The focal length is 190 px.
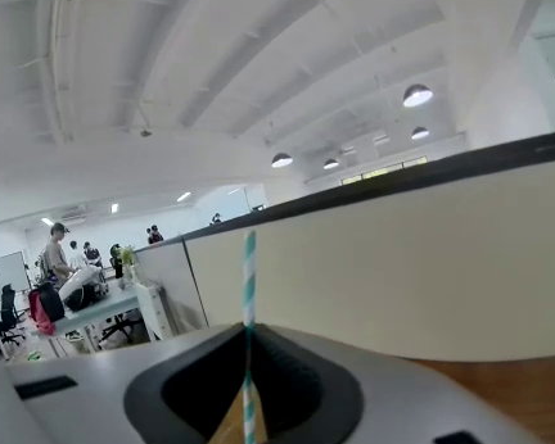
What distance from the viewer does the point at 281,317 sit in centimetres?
41.1

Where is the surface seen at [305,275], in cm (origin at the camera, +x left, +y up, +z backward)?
(-5.2, -9.8, -35.2)

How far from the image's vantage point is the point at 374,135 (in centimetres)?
516.1

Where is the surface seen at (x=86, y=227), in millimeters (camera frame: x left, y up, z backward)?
(4921, -116, -3640)

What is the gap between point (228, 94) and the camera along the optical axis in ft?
11.213

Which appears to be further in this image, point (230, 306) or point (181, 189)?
point (181, 189)

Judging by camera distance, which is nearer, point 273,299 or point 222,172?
point 273,299

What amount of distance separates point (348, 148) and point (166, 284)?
6.102 metres

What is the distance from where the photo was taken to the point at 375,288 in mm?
273

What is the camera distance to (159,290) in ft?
3.400

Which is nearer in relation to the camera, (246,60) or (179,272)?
(179,272)

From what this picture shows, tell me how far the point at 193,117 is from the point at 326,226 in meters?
4.457

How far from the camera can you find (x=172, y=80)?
2.559 metres

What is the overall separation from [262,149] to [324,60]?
2.922m

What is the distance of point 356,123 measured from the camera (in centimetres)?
497.5

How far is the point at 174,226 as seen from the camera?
4870mm

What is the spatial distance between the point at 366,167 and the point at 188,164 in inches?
194.20
